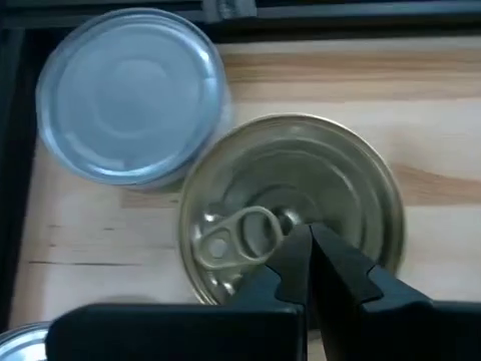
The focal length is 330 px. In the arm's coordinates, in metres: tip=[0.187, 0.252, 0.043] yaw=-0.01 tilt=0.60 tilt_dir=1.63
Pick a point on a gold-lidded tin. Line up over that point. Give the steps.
Gold-lidded tin: pixel (291, 164)
Going straight down, the gripper lands at: (308, 248)
Offset right in the image ≈ -0.007 m
Offset up in the image ≈ 0.029 m
Image right, in the arm's axes = (cos(yaw), sin(yaw)) = (cos(-0.01), sin(-0.01)) = (1.000, -0.010)
Image up, in the arm's axes = (-sin(yaw), cos(yaw)) = (0.010, 1.000)
Move = offset right × image right + offset up × image up = -0.007 × (1.000, -0.010) + 0.029 × (0.010, 1.000) = (-0.007, 0.029) m
Target = tip + move = (0.187, 0.252) + (-0.007, 0.029) = (0.180, 0.281) m
Distance to move = √((-0.007)² + 0.029²) = 0.030 m
Lined up before moving (within 0.02 m)? 0.030 ≥ 0.02, so no
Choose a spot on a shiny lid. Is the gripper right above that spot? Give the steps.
Shiny lid: pixel (132, 86)
Going straight down, the gripper lands at: (308, 248)
Offset right in the image ≈ -0.078 m
Offset up in the image ≈ 0.068 m
Image right, in the arm's axes = (cos(yaw), sin(yaw)) = (cos(-0.01), sin(-0.01)) = (1.000, -0.010)
Image up, in the arm's axes = (-sin(yaw), cos(yaw)) = (0.010, 1.000)
Move = offset right × image right + offset up × image up = -0.078 × (1.000, -0.010) + 0.068 × (0.010, 1.000) = (-0.077, 0.069) m
Target = tip + move = (0.187, 0.252) + (-0.077, 0.069) = (0.110, 0.321) m
Distance to move = √((-0.077)² + 0.069²) = 0.103 m
Lined up (within 0.02 m)? 0.103 ≥ 0.02, so no
